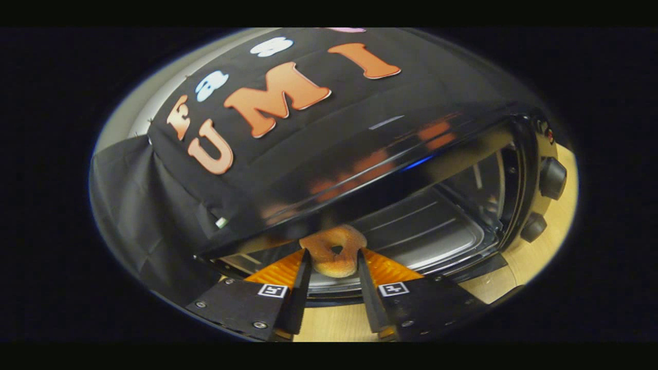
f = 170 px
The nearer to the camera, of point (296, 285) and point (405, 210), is point (296, 285).
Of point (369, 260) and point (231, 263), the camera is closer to point (369, 260).
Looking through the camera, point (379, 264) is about 4.2 inches away.
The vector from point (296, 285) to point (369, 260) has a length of 2.3 inches.
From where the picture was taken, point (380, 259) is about 4.5 inches away.
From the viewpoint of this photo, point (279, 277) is 3.6 inches away.
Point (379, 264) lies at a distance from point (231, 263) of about 6.1 inches.
